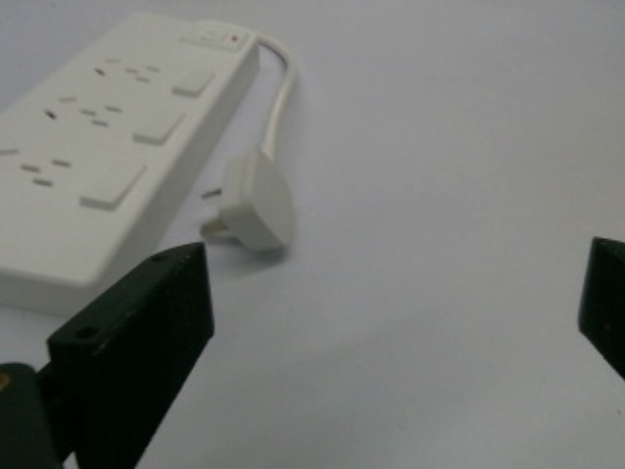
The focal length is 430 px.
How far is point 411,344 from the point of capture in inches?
6.76

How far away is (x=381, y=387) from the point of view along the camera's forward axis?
0.521 feet

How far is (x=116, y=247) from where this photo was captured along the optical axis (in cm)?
16.5

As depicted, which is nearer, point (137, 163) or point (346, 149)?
point (137, 163)

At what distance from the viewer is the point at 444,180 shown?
0.803ft

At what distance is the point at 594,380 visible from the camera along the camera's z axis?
0.17 m

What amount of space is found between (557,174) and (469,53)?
0.16m

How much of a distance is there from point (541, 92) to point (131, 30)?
1.006 ft

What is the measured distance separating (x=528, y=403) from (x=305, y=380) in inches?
3.42

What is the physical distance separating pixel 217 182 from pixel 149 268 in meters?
0.15

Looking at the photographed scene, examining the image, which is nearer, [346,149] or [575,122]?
[346,149]

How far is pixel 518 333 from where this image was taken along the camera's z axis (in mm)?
178

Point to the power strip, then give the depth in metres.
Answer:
(84, 147), 0.200 metres

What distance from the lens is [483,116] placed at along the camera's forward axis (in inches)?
11.72

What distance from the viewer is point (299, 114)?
10.95 inches

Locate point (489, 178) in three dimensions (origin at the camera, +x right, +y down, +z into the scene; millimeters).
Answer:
(108, -34, 249)

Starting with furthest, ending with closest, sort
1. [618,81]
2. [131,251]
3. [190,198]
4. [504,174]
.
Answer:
[618,81] → [504,174] → [190,198] → [131,251]

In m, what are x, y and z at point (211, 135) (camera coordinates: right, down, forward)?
(-0.055, -0.054, 0.240)
